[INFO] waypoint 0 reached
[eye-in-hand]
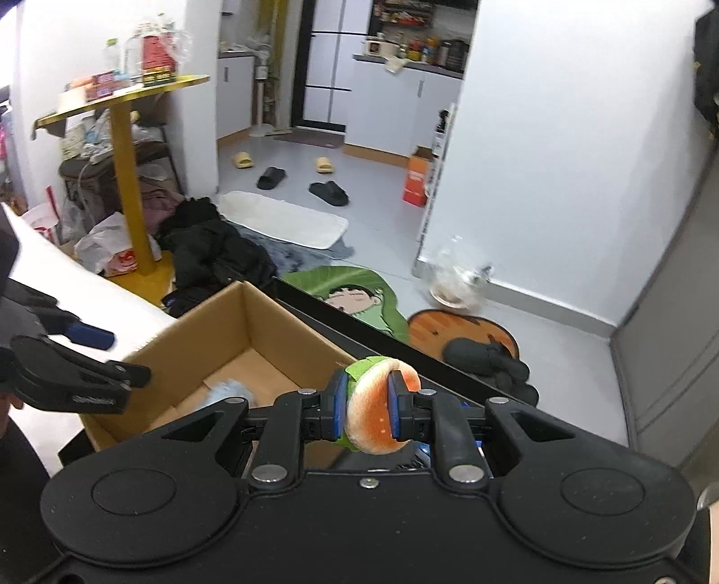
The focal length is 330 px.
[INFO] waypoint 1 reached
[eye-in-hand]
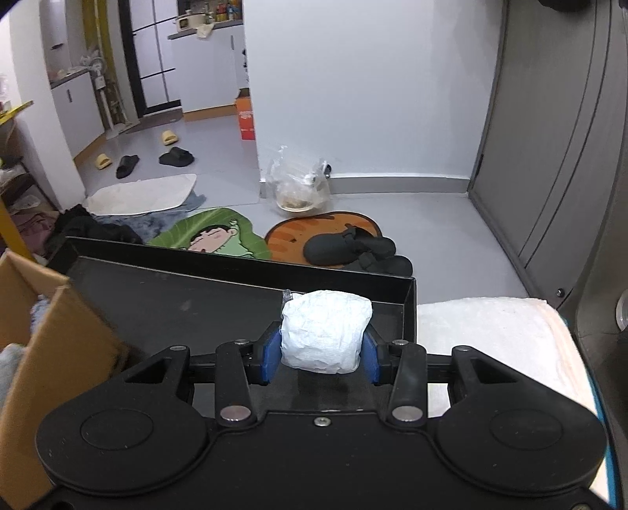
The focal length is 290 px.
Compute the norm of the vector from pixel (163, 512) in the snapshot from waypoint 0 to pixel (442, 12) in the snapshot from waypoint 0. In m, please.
About 2.730 m.
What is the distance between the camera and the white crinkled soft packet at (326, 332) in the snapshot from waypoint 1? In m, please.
I'd say 0.117 m.
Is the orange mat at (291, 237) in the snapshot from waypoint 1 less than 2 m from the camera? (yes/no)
yes
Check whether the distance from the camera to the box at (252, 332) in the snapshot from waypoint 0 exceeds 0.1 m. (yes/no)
yes
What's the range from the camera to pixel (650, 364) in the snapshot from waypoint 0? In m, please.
Roughly 0.809 m from the viewpoint.
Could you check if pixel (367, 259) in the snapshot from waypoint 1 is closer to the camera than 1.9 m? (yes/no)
yes
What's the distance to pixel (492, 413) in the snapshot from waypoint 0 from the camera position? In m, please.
I'd say 0.084 m.
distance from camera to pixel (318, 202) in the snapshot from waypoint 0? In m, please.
Somewhere near 1.601 m.
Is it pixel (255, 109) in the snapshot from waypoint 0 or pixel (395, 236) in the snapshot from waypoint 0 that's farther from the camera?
The farther one is pixel (255, 109) in the snapshot from waypoint 0.
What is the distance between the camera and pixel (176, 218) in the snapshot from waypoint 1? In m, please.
Somewhere near 1.050 m.
